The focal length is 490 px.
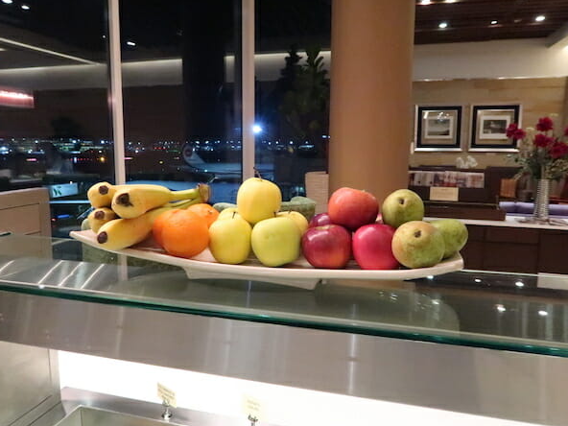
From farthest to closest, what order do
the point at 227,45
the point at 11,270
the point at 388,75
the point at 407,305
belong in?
the point at 227,45, the point at 388,75, the point at 11,270, the point at 407,305

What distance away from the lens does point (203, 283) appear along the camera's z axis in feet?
2.55

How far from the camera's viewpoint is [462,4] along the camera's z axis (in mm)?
6189

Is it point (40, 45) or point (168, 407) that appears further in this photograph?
point (40, 45)

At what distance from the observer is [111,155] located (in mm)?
3775

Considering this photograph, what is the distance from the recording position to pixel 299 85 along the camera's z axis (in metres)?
4.38

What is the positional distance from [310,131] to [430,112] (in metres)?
5.15

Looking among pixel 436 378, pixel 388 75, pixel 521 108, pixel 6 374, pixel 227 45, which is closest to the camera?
pixel 436 378

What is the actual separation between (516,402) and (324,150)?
158 inches

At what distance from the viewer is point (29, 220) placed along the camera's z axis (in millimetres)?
1330

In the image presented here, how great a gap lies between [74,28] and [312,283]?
3.67m

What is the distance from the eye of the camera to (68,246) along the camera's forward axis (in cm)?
107

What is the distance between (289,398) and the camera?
1.05m

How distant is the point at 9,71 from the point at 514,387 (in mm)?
3678

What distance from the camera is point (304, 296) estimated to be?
2.36 feet

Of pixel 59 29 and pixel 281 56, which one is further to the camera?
pixel 281 56

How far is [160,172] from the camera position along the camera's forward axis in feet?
14.8

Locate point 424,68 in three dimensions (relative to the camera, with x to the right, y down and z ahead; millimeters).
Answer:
(2501, -2573, 8754)

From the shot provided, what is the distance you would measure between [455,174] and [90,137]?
2.91 metres

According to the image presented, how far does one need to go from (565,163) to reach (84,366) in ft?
13.0

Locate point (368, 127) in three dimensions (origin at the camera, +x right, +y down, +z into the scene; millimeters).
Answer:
(534, -541, 3082)

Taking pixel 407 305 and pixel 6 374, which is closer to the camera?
pixel 407 305

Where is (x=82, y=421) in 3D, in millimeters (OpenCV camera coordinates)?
(-489, 505, 1158)
